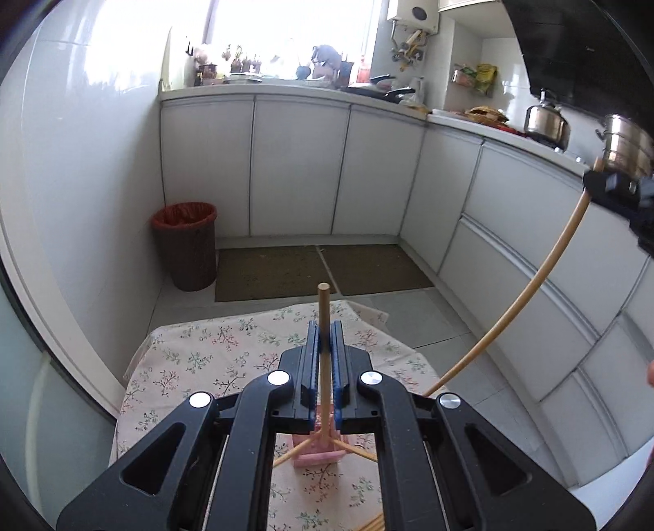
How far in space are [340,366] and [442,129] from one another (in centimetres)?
119.5

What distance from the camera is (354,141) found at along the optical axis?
1.02 metres

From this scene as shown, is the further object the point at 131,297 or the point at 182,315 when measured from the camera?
the point at 182,315

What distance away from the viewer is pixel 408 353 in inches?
19.48

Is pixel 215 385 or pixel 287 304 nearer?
pixel 215 385

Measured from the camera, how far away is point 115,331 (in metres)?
0.49

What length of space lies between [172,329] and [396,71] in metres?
1.85

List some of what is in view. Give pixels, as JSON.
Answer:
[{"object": "chopstick", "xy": [323, 327]}]

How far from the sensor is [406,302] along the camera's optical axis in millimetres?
1046

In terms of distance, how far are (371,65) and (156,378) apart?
1863 millimetres

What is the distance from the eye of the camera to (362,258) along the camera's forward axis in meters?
1.29

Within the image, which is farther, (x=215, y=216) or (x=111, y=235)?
(x=215, y=216)

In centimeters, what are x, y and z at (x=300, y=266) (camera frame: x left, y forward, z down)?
(12.4, 115.7, -0.4)

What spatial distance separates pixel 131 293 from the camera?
623 millimetres

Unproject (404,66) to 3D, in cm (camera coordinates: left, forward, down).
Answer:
(-53.1, 125.1, -137.0)

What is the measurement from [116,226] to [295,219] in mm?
808

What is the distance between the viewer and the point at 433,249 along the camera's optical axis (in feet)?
3.67

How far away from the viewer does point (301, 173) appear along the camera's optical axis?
3.437ft
